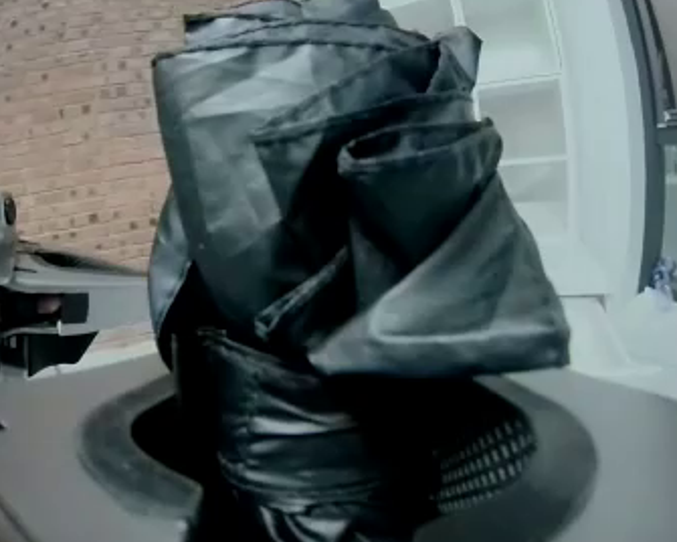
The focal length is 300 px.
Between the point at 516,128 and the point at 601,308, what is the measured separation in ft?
2.430

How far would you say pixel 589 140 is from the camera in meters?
0.752

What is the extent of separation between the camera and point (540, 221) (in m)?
1.001

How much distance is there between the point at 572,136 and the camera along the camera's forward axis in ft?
2.316

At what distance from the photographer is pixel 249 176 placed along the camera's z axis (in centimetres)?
6.8

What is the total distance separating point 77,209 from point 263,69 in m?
1.493

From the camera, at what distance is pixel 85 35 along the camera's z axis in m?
0.824

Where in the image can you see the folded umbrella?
(336, 229)

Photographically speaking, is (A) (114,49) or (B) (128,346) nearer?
(A) (114,49)

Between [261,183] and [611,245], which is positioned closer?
[261,183]

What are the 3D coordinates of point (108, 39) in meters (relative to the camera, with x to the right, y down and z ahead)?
(-1.016, -0.931, 0.873)

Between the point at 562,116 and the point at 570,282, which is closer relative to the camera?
the point at 570,282

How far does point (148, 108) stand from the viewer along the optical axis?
3.449ft

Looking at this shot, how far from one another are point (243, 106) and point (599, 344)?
612mm

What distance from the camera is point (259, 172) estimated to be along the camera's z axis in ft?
0.221

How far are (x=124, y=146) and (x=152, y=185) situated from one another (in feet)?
0.683

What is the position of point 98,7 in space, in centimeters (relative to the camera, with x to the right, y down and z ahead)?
(-108.3, -107.7, 79.6)

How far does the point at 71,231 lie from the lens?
3.530 ft
